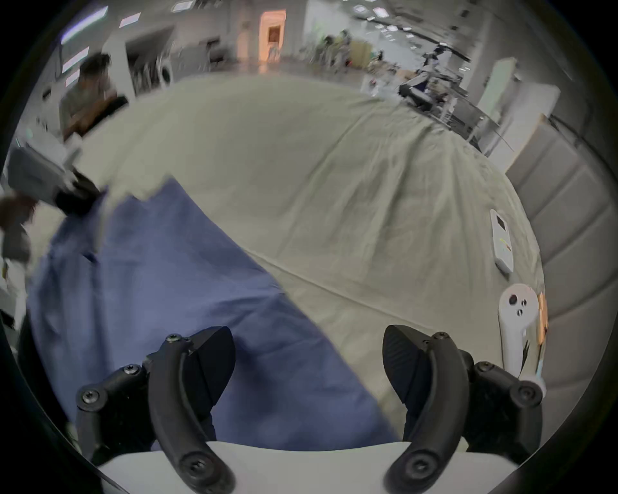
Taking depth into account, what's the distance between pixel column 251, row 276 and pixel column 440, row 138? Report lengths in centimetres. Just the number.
54.6

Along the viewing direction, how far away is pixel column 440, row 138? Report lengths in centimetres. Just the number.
34.7

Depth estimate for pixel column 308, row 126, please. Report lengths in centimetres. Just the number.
26.5

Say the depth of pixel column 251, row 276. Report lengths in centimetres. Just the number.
13.4

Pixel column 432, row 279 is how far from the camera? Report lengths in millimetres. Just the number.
149

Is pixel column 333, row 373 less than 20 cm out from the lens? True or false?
True.

